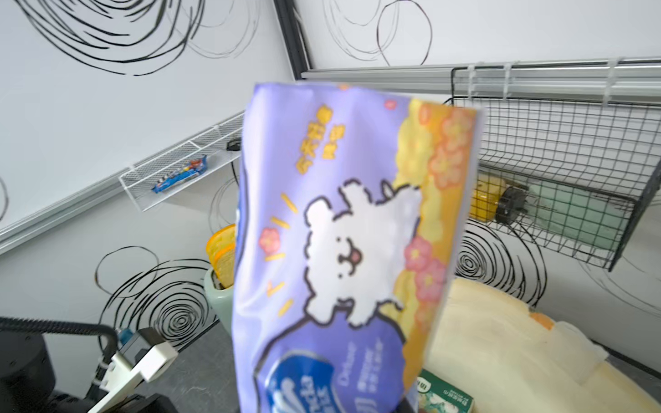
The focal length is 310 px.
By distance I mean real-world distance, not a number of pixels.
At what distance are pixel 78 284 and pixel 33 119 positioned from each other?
0.308m

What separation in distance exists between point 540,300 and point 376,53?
557mm

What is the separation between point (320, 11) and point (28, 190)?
0.649 meters

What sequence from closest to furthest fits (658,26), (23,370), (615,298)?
(23,370), (658,26), (615,298)

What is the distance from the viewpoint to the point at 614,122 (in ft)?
1.239

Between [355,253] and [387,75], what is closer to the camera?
[355,253]

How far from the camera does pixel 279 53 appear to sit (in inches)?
30.03

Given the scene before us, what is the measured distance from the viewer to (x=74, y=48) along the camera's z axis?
52.9cm

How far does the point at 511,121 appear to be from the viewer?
46.4 cm

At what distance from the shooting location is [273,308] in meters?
0.059

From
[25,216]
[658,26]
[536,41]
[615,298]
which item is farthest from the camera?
[25,216]

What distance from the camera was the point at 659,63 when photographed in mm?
326

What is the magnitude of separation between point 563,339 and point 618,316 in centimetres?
32.2

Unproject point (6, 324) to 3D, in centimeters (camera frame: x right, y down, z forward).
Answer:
(-30.7, 10.5, 27.4)

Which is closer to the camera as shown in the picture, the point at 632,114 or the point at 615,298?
the point at 632,114

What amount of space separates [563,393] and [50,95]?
81.7cm

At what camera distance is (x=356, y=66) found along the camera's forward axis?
27.17 inches

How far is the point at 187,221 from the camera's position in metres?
0.727

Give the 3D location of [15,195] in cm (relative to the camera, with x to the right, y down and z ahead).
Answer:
(-54.9, -1.6, 51.8)

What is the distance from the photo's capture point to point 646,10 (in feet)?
1.103

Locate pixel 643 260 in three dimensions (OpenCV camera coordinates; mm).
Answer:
(451, 74, 447)

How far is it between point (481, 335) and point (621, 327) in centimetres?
34.4

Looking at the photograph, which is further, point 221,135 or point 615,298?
point 221,135
